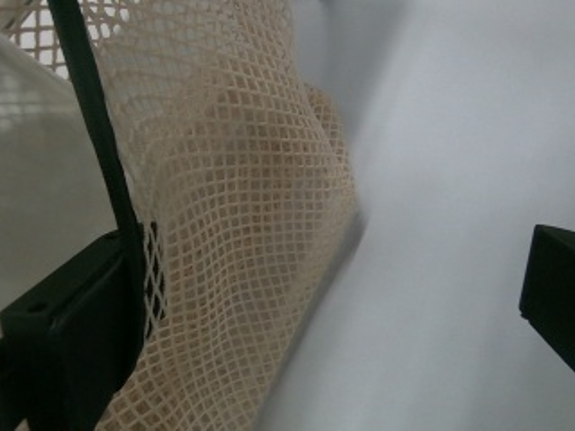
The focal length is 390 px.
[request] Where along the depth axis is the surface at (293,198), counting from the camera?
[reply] 8.4 in
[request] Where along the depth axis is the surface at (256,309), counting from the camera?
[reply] 8.1 in
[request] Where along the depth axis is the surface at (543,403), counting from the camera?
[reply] 6.9 in
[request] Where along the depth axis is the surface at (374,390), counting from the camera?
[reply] 7.7 in
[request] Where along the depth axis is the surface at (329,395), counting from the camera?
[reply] 7.9 in
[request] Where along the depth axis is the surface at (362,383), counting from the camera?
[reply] 7.8 in
